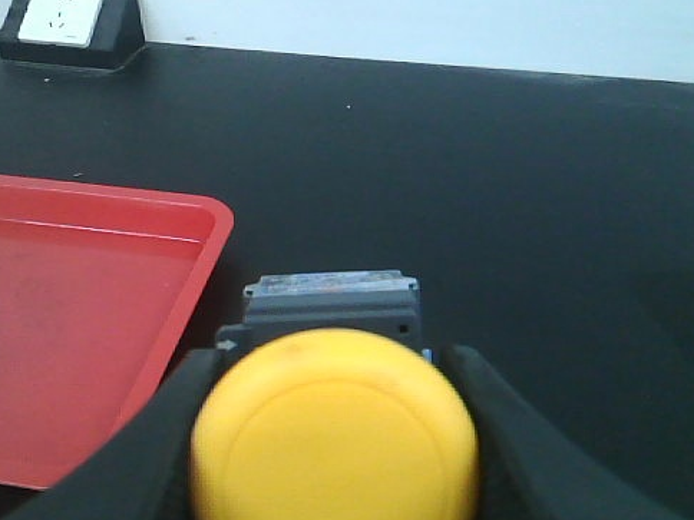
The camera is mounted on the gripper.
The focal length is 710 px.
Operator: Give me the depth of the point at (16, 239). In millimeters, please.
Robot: 560 millimeters.
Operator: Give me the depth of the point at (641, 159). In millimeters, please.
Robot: 678 millimeters.
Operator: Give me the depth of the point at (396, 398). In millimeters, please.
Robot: 91 millimeters.
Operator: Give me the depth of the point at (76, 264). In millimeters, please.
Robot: 538 millimeters.
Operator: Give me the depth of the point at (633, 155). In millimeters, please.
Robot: 684 millimeters.
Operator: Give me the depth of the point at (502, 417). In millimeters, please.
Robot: 92 millimeters.
